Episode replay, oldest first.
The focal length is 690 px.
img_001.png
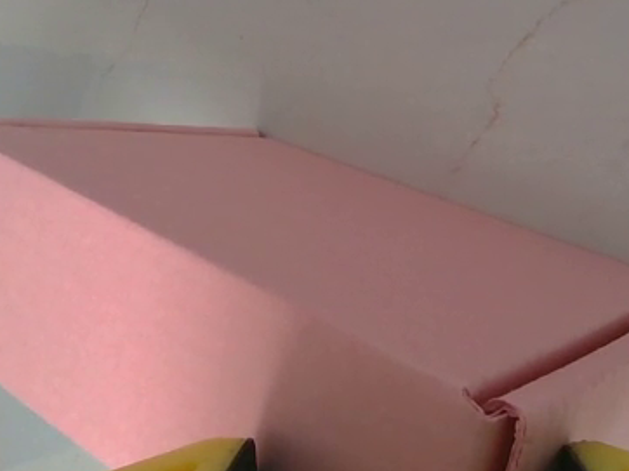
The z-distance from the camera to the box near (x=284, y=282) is 4.1 inches.
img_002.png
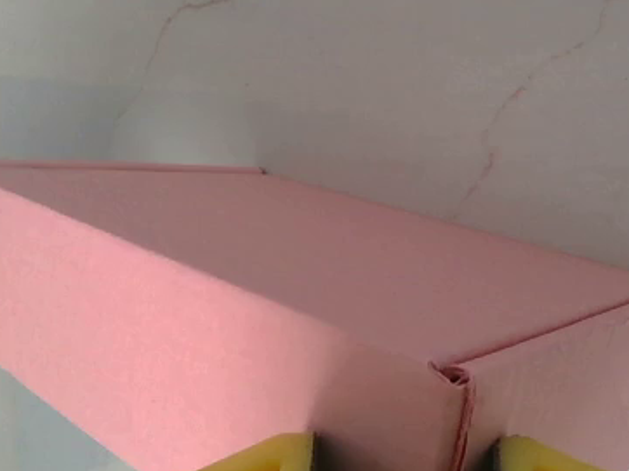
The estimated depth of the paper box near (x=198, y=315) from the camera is 4.4 inches.
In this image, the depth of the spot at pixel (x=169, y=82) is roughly 11.1 inches.
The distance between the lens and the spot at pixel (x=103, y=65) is 12.4 inches.
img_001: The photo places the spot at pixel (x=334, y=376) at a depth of 3.6 inches.
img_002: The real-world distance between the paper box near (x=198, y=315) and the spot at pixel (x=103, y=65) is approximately 9.2 inches.
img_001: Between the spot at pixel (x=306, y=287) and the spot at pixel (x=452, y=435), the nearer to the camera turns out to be the spot at pixel (x=452, y=435).
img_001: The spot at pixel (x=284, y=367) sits 3.8 inches from the camera.
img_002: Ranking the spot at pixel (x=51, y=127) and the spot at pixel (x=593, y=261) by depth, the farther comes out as the spot at pixel (x=51, y=127).
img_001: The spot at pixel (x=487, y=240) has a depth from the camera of 6.1 inches.
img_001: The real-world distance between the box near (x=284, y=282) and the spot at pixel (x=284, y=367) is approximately 0.5 inches.
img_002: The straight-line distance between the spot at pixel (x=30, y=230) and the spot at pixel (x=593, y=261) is 5.1 inches.
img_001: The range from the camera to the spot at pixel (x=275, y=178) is 7.0 inches.
